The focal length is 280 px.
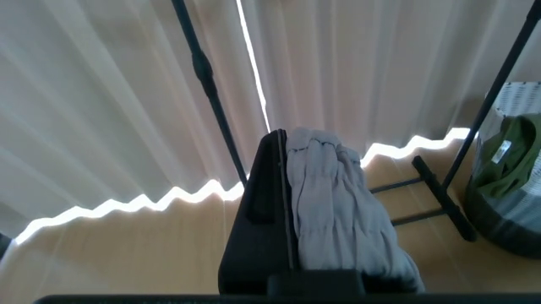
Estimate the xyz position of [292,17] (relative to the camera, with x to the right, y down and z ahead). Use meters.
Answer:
(0.070, -0.378, 0.787)

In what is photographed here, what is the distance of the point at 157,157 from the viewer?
1.130 metres

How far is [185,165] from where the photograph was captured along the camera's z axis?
1.179 meters

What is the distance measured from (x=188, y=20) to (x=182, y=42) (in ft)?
1.139

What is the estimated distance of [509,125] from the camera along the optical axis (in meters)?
0.697

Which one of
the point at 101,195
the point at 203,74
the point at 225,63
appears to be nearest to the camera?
the point at 203,74

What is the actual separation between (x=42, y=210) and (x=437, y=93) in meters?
1.820

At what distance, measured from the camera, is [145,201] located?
1.327 metres

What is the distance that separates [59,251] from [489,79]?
194.2 centimetres

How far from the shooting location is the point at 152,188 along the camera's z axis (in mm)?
1267

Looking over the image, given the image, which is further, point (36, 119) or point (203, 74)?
point (36, 119)

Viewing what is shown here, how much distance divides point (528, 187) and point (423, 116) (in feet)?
1.584

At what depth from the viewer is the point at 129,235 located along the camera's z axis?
123.8 centimetres

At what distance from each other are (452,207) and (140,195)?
1.333 m

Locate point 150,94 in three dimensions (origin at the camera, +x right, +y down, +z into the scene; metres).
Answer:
(-0.382, -0.181, 0.899)

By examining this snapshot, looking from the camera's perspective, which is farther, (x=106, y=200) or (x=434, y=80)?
(x=106, y=200)

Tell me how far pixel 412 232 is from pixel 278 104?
0.697 m

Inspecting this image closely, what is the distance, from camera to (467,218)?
1.020m

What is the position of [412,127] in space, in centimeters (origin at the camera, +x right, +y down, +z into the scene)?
(61.9, -9.6, 117.2)

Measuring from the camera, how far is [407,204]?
1107 mm

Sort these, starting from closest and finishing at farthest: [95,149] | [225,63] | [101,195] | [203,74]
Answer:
1. [203,74]
2. [225,63]
3. [95,149]
4. [101,195]

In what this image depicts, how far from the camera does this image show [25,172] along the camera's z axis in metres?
1.102

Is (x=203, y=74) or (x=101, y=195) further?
(x=101, y=195)
